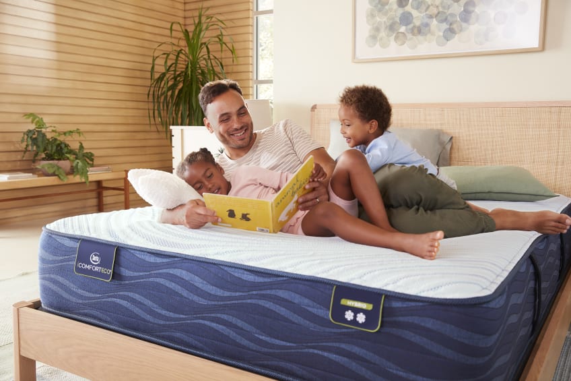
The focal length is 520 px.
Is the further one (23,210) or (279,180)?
(23,210)

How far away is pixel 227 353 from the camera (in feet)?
4.49

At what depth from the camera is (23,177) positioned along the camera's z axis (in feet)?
13.6

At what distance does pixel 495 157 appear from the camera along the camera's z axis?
3.11 meters

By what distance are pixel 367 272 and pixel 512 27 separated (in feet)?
8.00

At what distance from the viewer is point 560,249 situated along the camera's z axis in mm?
2029

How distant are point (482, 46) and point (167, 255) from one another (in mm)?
2479

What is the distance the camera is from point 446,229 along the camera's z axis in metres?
1.68

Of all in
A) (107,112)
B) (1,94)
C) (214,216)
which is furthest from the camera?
(107,112)

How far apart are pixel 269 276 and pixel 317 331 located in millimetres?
183

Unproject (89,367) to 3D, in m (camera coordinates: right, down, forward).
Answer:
(-0.59, 0.53, 1.57)

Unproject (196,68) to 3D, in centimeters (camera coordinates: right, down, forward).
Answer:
(-87, -119, 511)

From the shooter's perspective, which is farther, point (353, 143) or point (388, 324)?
point (353, 143)

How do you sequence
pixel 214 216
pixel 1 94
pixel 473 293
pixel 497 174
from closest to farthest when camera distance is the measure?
1. pixel 473 293
2. pixel 214 216
3. pixel 497 174
4. pixel 1 94

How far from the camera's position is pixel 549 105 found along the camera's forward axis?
2.94 meters

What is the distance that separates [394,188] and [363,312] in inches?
26.4

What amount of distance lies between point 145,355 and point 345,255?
0.63m

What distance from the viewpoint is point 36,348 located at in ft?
5.52

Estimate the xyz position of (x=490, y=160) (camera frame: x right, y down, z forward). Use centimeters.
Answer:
(122, -18, 312)

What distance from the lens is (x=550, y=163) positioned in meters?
2.98

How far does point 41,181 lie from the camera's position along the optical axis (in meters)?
4.23

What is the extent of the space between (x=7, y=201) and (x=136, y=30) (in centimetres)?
219

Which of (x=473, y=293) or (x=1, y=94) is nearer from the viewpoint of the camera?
(x=473, y=293)
